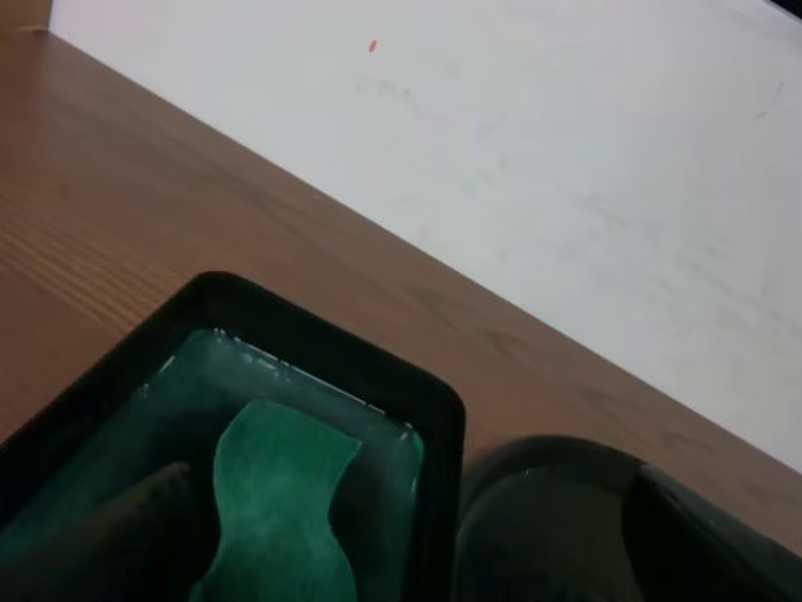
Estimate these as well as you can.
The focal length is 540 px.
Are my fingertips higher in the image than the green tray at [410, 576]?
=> Yes.
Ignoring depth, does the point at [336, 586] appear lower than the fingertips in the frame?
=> Yes.
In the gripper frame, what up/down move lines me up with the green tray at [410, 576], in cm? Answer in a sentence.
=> The up/down move of the end effector in its own frame that lines it up with the green tray at [410, 576] is 18.3 cm down.
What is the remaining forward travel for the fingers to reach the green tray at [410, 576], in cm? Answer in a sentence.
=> Along where the gripper points, the separation between its tips and the green tray at [410, 576] is 12.2 cm.
